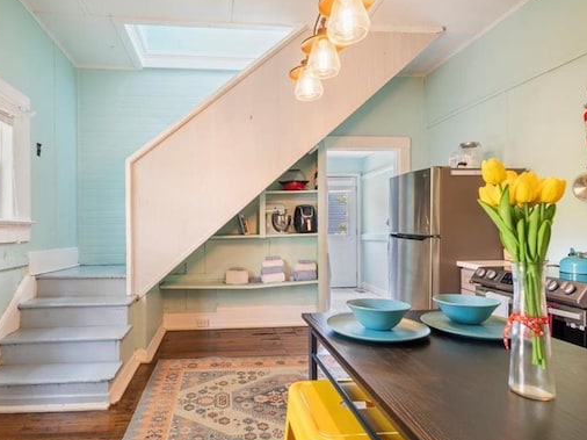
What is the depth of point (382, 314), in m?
1.124
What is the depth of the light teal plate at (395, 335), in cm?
112.8
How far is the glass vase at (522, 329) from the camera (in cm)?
73.0
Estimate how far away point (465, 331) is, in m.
1.163
